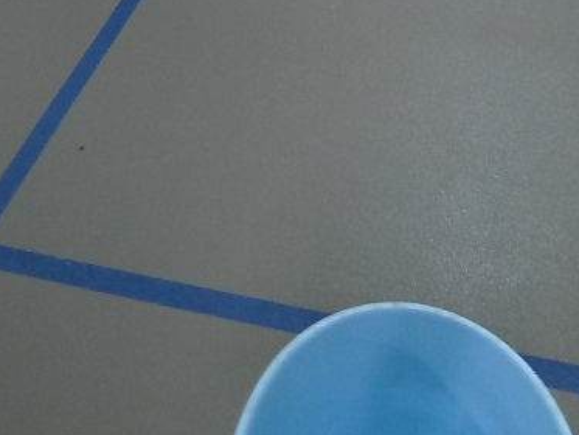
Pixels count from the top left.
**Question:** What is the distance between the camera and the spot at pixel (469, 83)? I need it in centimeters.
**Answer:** 31.3 cm

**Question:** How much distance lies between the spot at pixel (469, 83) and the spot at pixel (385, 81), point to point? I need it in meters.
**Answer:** 0.037 m

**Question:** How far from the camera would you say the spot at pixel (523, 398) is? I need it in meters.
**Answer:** 0.149 m

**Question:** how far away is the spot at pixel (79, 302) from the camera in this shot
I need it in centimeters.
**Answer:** 26.3 cm

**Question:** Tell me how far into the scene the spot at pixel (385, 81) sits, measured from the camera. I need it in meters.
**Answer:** 0.317 m

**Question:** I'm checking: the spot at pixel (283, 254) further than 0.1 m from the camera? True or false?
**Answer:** true

